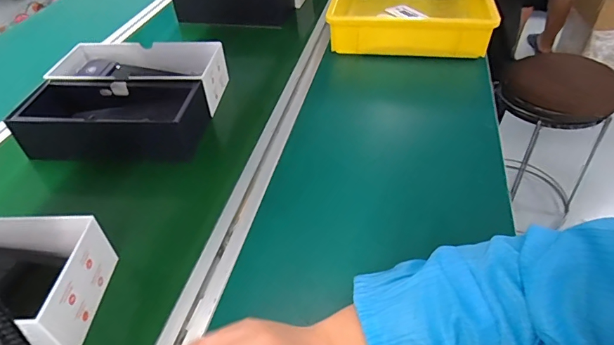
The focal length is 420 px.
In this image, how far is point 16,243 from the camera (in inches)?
17.67

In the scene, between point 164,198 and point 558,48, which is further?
point 558,48

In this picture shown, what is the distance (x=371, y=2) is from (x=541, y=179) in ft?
3.041

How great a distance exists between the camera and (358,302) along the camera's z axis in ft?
1.155

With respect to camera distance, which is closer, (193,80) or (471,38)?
(193,80)

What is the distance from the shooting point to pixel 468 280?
1.131 feet

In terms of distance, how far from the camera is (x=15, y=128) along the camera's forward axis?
1.896 ft

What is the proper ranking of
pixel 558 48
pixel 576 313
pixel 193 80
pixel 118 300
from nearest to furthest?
pixel 576 313
pixel 118 300
pixel 193 80
pixel 558 48

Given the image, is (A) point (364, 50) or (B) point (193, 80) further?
(A) point (364, 50)

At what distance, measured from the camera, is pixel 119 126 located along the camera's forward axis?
1.835 ft

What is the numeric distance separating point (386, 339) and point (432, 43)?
558 mm

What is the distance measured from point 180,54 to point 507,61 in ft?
3.193

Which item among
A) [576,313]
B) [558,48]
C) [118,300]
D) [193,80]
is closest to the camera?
[576,313]

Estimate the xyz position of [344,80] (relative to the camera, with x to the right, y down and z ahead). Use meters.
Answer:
(0.066, -0.161, 0.726)

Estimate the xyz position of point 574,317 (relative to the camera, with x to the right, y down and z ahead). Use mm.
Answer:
(200, 108, 313)

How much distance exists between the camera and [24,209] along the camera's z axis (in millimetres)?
986

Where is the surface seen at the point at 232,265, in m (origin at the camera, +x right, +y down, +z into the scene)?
(-0.081, 0.102, 0.455)

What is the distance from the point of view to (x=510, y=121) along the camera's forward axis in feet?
4.670

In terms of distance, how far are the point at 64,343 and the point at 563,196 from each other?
1523 mm

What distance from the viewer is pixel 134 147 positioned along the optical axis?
577 mm

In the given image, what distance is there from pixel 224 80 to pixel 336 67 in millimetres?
201

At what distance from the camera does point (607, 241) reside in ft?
0.943

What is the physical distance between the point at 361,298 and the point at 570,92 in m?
0.987
